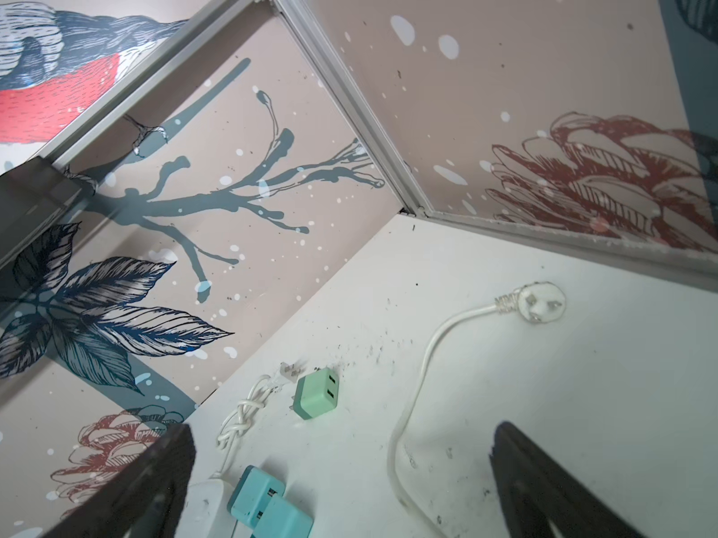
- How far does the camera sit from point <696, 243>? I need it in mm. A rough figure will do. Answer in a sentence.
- I'd say 266 mm.
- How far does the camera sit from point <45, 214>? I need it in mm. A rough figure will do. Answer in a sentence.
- I'd say 333 mm.
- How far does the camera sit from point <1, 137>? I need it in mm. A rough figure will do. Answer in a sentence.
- I'd say 401 mm.
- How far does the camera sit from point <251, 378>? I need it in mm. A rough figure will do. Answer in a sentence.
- I'd say 504 mm.
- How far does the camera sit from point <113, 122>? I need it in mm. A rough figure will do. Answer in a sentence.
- I'd say 401 mm.
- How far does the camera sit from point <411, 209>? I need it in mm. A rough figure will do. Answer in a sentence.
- I'd say 623 mm.
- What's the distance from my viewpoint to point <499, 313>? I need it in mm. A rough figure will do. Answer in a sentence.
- Its depth is about 291 mm.
